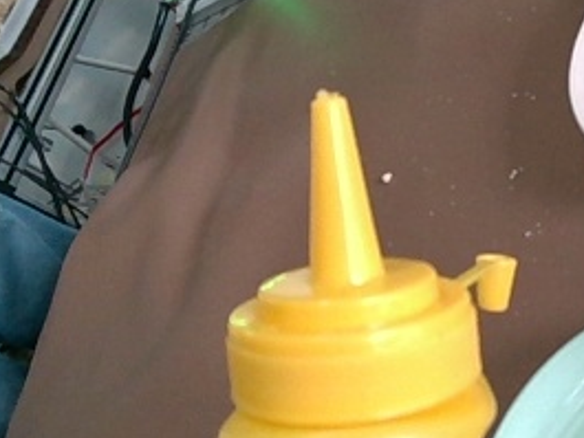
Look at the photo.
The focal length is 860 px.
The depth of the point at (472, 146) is 56.6 cm.
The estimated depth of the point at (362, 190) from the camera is 12.5 cm.
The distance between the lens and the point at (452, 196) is 55.6 cm.
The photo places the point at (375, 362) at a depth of 11.2 cm.
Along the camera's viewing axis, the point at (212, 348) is 69.7 cm out.
